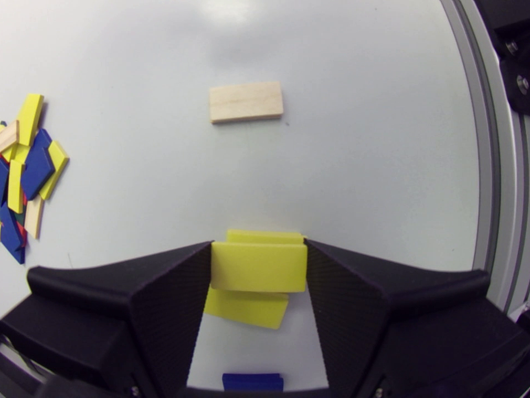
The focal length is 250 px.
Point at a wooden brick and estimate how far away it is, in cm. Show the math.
Location: (246, 101)
Edges: (209, 105), (282, 99)
Size in pixels = √((282 - 209)² + (105 - 99)²) = 73 px
True size ≈ 4.0 cm
Depth = focal length × true size / size in pixels = 250 × 4.0 / 73 = 13.7 cm
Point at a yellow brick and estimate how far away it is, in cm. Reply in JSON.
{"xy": [259, 267], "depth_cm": 13.2}
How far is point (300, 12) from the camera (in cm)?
13.6
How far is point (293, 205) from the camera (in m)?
0.140
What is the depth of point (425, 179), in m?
0.137
